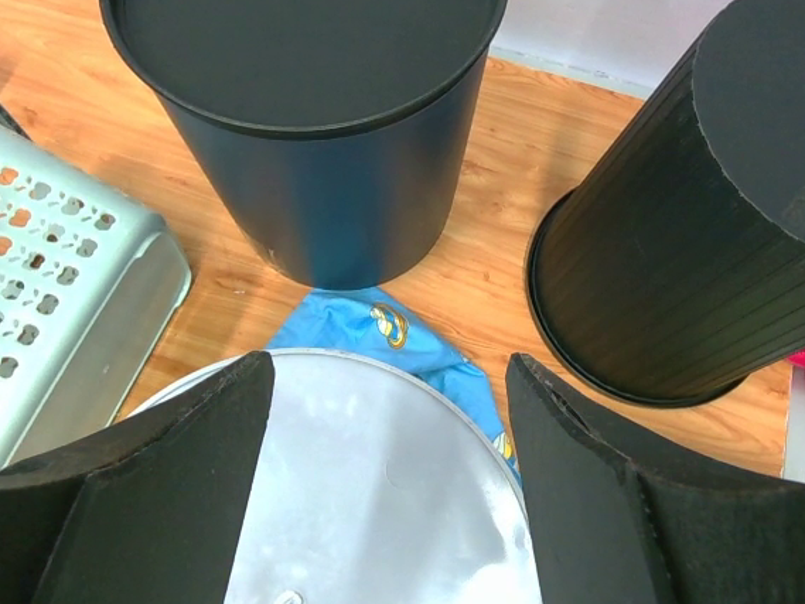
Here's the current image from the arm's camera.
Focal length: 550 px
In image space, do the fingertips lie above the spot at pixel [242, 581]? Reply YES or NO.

YES

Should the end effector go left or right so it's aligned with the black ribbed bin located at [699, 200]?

right

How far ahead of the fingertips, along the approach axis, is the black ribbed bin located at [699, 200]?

about 5.6 in

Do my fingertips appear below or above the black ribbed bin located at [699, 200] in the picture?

below

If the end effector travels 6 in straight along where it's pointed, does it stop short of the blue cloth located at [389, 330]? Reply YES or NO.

YES

